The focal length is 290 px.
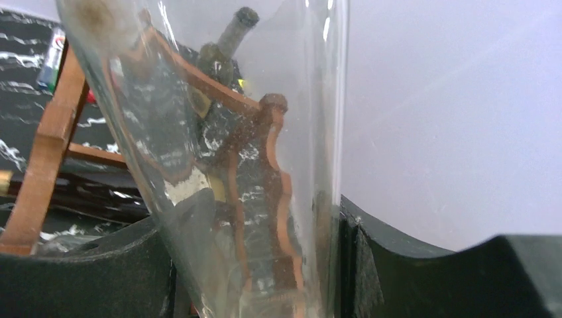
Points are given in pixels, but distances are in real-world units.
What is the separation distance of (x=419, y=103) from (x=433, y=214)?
20.3 centimetres

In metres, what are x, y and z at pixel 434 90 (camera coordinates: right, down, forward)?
(0.271, -0.127, 0.506)

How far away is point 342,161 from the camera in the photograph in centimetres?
62.6

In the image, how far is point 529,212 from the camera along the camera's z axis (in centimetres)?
42.7

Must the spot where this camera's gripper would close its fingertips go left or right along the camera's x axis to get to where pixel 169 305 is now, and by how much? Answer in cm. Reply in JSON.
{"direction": "left", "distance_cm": 3.1}

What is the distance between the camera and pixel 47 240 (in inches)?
14.33

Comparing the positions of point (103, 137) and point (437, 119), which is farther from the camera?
point (437, 119)

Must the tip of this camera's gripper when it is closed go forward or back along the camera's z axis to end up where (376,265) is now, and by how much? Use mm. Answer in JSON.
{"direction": "back", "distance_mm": 78}

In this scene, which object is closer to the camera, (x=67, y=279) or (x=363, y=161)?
(x=67, y=279)

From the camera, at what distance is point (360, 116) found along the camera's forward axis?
0.598 meters

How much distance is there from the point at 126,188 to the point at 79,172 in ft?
0.209

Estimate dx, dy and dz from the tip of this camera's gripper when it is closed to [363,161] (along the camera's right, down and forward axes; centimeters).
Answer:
(17.8, -1.9, 44.7)

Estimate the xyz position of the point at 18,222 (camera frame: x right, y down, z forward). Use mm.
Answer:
(-151, 35, 163)

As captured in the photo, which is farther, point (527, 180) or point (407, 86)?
point (407, 86)

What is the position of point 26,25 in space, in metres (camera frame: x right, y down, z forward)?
(-0.423, -0.226, 0.471)

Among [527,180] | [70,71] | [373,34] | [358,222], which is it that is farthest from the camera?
[373,34]

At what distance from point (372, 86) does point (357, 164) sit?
162mm

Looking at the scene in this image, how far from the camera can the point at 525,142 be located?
42.8cm

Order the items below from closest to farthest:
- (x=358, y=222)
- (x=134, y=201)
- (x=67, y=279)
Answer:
(x=67, y=279) < (x=358, y=222) < (x=134, y=201)

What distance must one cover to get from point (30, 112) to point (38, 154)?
1.061 feet

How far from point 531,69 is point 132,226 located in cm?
55.7

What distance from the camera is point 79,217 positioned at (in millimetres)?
395

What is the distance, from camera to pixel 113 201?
0.378 metres

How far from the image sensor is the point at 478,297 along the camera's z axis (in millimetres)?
41

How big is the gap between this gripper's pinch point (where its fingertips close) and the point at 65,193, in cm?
33.5

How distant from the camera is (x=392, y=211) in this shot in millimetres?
560

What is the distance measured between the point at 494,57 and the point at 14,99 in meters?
0.728
